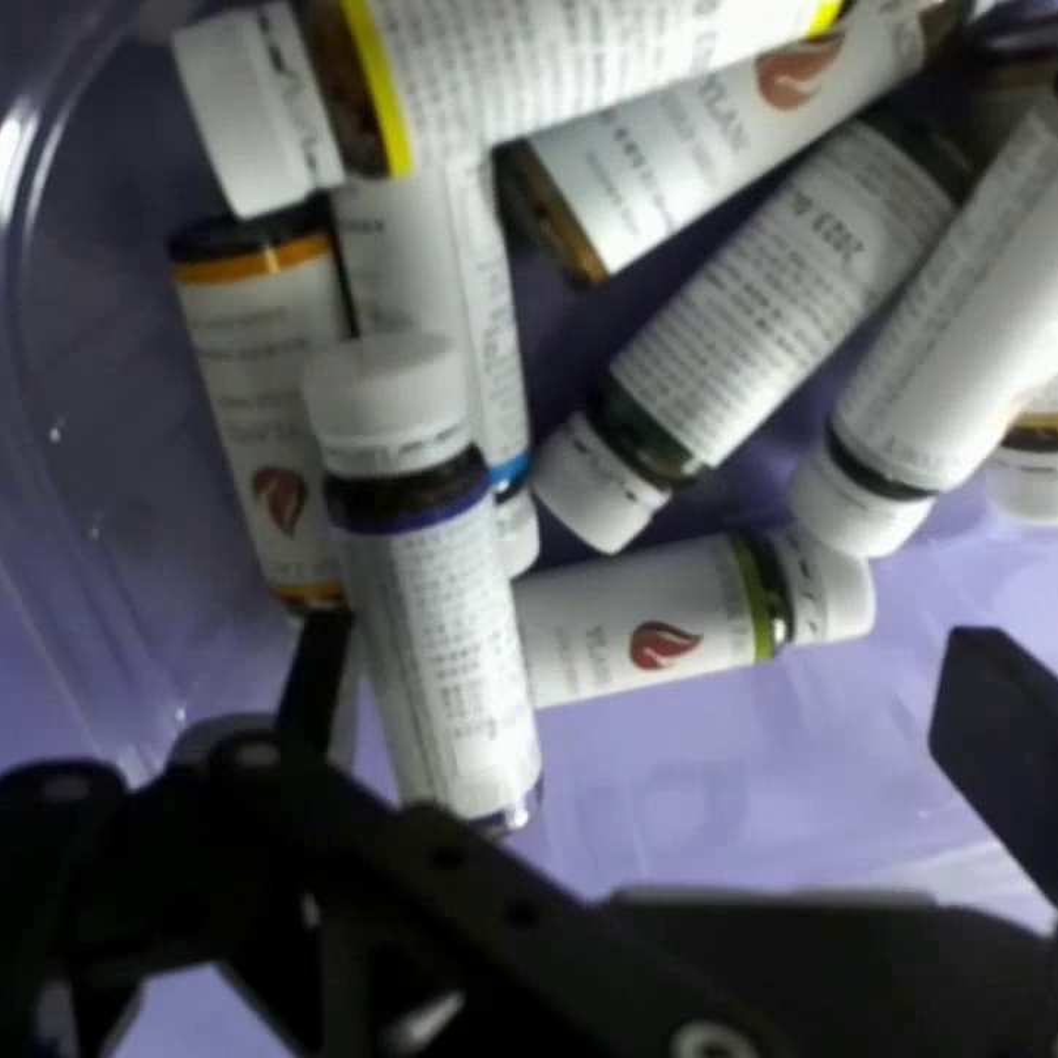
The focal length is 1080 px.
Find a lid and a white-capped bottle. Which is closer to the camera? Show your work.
Lid: pixel (246, 68), depth ≈ 11.9 cm
White-capped bottle: pixel (676, 612), depth ≈ 18.2 cm
Comparison: 11.9 < 18.2
Closer: lid
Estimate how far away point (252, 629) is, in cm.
20.3
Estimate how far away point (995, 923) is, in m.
0.095
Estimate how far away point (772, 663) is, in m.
0.212
